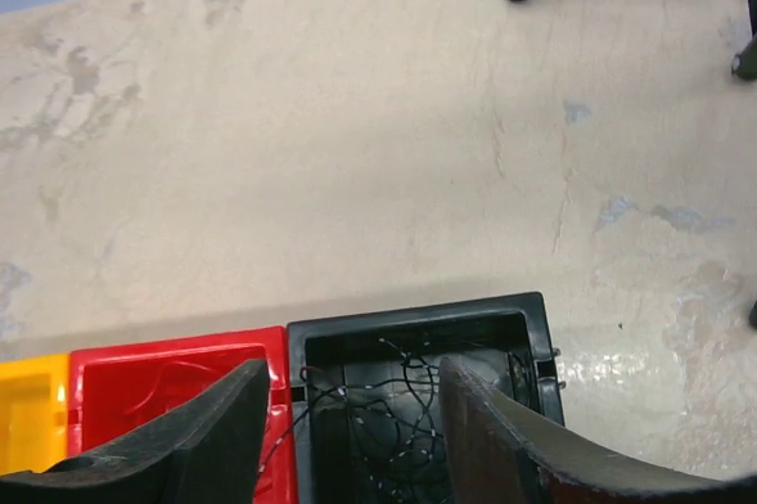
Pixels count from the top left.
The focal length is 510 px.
Input: What lateral offset do the fingertips have to make up to be aligned with the red bin @ 124,385?
Output: 0.123 meters to the left
Input: Report fingertip-to-yellow bin @ 1,417 range.
Output: 0.324 meters
Input: If the end effector travels 0.03 meters straight along where it's pointed, does it stop short of the red bin @ 124,385?
Output: yes
